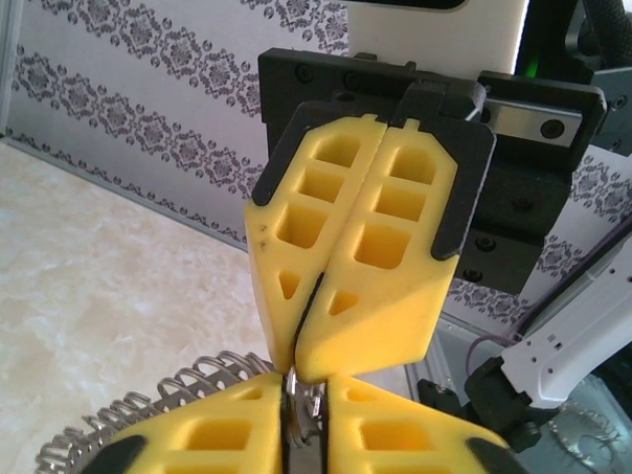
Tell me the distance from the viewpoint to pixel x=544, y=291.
about 0.800 metres
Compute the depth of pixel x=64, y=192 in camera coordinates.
about 0.543 metres
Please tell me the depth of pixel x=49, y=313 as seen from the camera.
about 0.397 metres
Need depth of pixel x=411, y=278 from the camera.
about 0.086 metres
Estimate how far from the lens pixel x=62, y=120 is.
about 0.633 metres
